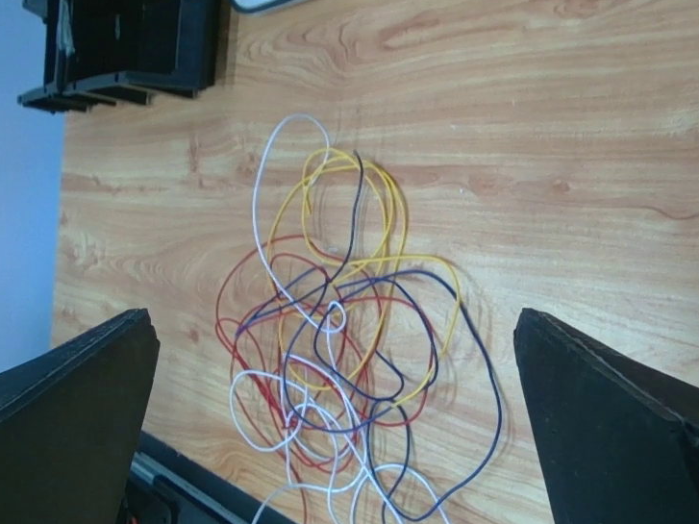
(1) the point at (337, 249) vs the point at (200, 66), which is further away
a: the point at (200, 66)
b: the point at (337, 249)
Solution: a
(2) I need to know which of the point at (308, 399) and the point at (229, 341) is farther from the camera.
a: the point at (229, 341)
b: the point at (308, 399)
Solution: a
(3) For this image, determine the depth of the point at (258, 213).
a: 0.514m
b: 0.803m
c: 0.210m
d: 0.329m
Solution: a
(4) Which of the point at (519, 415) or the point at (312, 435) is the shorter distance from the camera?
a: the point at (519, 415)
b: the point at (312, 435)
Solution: a
